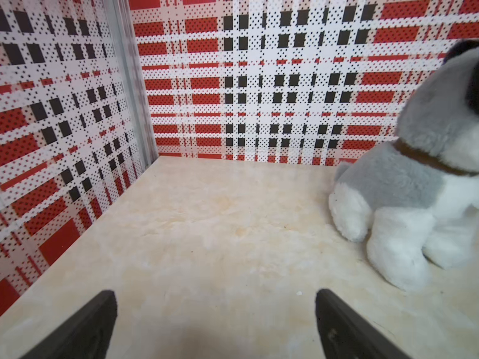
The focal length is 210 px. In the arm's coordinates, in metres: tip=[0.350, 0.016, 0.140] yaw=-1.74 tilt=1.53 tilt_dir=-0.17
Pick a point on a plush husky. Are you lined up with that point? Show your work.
Plush husky: pixel (414, 192)
Going straight down, the gripper lands: below the image
Error right in the image: about 0.211 m
Error up in the image: about 0.128 m
Image right, in the arm's axes = (cos(yaw), sin(yaw)) = (cos(-1.74), sin(-1.74)) = (-0.168, -0.986)
Image up, in the arm's axes = (-sin(yaw), cos(yaw)) = (0.986, -0.168)
Move = error right * image right + error up * image up = 0.211 * (-0.168, -0.986) + 0.128 * (0.986, -0.168) = (0.091, -0.230) m
Target = tip + move = (0.350, 0.016) + (0.091, -0.230) = (0.441, -0.214) m
Length of the move = sqrt(0.091^2 + (-0.230)^2) = 0.247 m
Lined up (within 0.02 m)? 0.247 >= 0.02, so no
